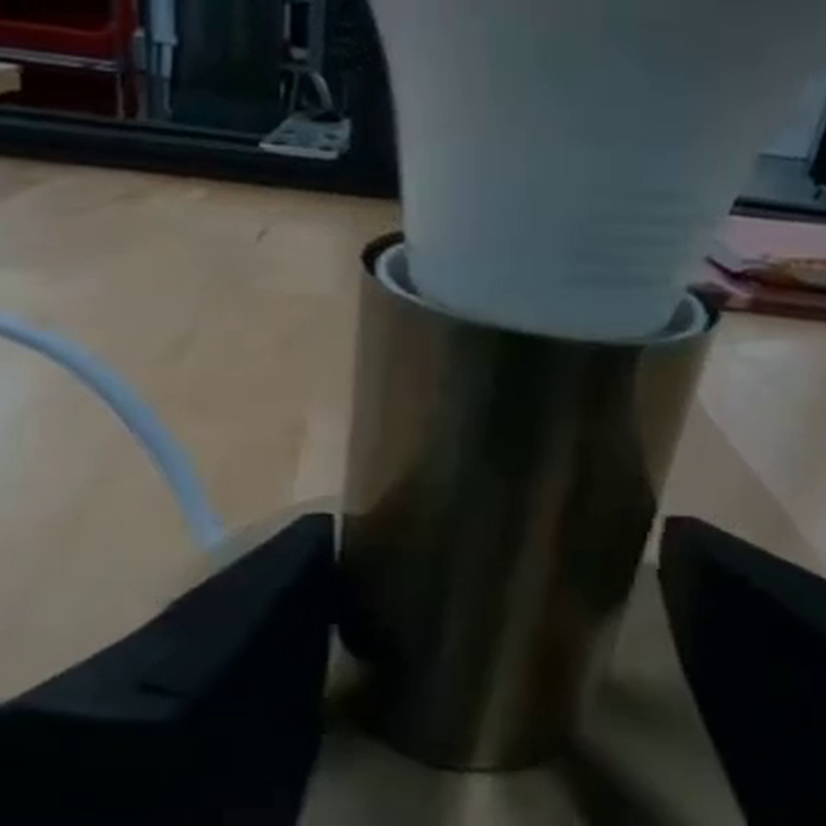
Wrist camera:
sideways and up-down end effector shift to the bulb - Right by 0 centimetres, up by 5 centimetres
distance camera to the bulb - 7 centimetres
